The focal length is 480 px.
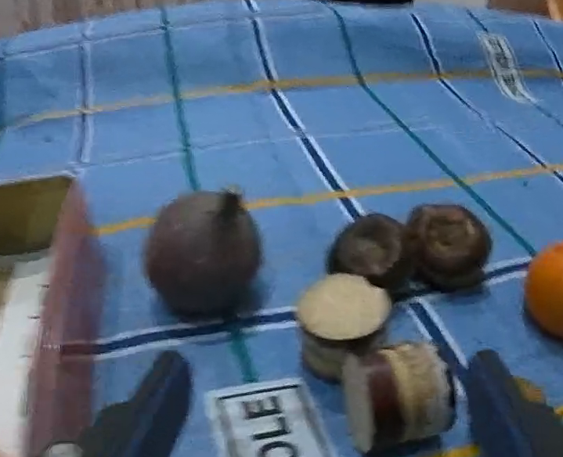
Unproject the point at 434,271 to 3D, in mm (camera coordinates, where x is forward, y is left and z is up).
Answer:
(202, -67, -19)

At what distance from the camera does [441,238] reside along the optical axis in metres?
0.204

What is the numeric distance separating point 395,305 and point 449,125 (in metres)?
0.196

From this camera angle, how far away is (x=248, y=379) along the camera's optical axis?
0.173 meters

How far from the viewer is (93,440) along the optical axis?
0.262ft

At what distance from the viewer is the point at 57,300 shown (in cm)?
15.1

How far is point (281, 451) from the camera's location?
0.149 meters

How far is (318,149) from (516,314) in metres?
0.167

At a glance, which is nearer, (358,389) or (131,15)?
(358,389)

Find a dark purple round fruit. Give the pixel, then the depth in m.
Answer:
[204,253], 0.178 m

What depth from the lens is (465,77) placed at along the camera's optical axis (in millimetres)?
409

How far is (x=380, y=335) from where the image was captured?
160 mm

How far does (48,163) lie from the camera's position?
1.003 ft

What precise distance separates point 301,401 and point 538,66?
0.431 m

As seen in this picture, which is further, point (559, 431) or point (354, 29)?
point (354, 29)

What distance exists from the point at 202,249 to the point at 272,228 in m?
0.071

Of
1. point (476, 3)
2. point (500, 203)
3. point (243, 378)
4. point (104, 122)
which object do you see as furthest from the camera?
point (476, 3)

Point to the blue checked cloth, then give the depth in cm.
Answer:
(420,139), 32.3 cm

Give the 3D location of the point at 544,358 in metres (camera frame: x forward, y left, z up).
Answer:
(0.173, -0.109, -0.054)
